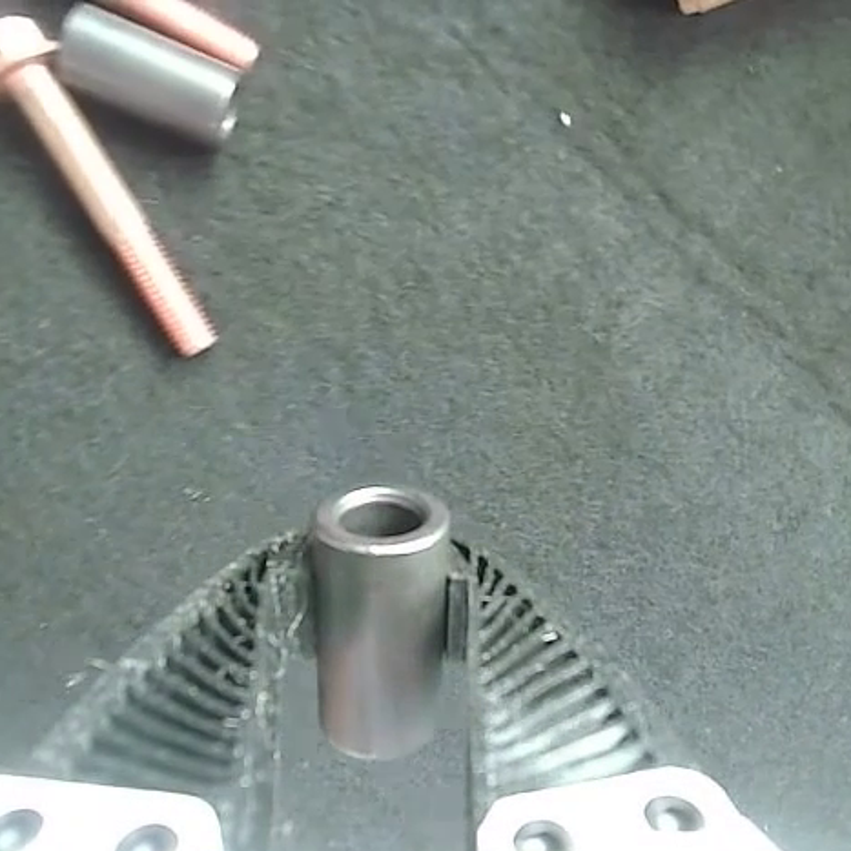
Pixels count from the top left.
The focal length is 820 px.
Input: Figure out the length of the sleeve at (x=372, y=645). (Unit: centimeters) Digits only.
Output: 4.3
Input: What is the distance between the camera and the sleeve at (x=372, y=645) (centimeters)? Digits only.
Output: 11.9
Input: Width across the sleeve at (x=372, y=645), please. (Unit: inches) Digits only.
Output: 0.8
